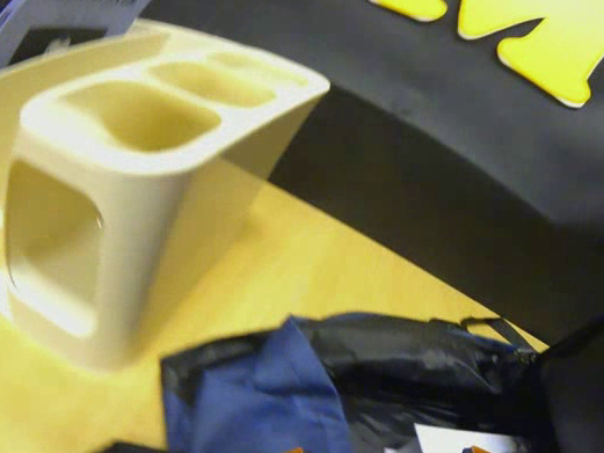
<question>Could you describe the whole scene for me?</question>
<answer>A cream plastic holder with several openings stands on a yellowish wood-look surface, next to a large black panel with raised yellow shapes on it. Dark blue and shiny black material lies crumpled at the bottom of the view. The picture is tilted and somewhat blurry.</answer>
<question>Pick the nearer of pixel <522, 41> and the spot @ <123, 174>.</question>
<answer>The spot @ <123, 174></answer>
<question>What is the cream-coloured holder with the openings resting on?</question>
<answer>A yellowish wooden surface</answer>
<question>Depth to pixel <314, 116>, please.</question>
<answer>Approx. 46.5 centimeters</answer>
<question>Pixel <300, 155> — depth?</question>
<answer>Approx. 48.7 centimeters</answer>
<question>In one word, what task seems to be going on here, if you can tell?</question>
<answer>Unclear</answer>
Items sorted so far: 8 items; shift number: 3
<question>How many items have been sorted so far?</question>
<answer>So far, 8 items have been sorted.</answer>
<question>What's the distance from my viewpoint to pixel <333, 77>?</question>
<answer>Approx. 45.0 centimeters</answer>
